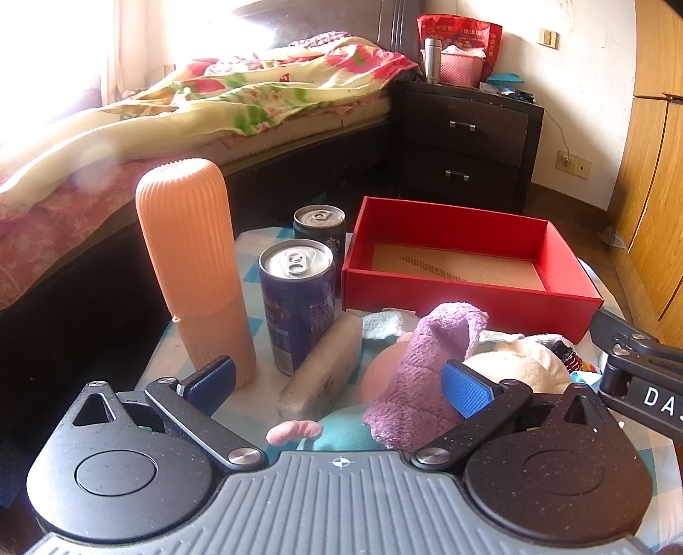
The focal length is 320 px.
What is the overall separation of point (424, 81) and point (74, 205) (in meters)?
1.155

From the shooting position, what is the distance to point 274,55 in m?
1.090

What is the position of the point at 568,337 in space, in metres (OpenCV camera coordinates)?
(0.248, 0.052, 0.282)

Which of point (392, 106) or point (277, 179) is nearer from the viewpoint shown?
point (277, 179)

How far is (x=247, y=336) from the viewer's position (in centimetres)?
22.7

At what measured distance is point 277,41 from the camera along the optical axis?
1.284m

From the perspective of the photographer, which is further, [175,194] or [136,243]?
[136,243]

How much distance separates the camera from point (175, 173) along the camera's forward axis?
0.140 meters

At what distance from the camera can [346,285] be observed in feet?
0.909

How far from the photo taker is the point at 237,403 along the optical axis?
240 mm

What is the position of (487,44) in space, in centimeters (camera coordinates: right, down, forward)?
(59.3, -100.0, 91.1)

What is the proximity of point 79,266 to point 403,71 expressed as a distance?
3.689 ft

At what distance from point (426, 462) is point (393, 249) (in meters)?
0.382

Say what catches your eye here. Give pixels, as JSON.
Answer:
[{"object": "window", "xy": [51, 56]}]

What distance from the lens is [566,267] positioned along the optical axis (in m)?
0.322

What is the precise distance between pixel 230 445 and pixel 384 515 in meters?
0.038

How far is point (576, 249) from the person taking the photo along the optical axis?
97.5 cm

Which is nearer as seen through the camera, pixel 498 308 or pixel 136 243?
pixel 498 308
